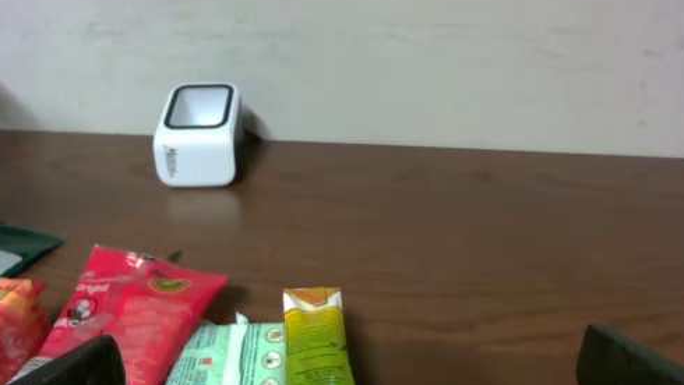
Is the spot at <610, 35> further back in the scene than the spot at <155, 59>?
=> No
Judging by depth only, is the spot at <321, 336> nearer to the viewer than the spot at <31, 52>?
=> Yes
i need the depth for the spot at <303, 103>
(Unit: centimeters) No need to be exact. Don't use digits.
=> Sixty-one centimetres
